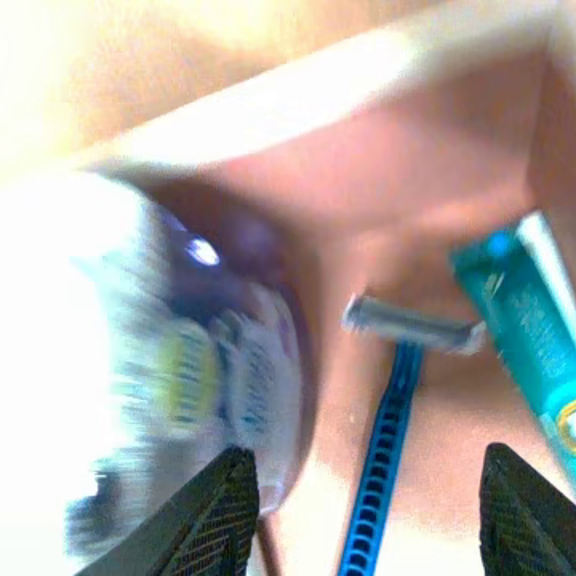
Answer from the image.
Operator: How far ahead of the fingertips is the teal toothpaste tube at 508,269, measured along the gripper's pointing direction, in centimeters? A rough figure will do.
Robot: 8
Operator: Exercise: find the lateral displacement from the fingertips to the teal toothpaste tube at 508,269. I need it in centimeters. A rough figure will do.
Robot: right by 5
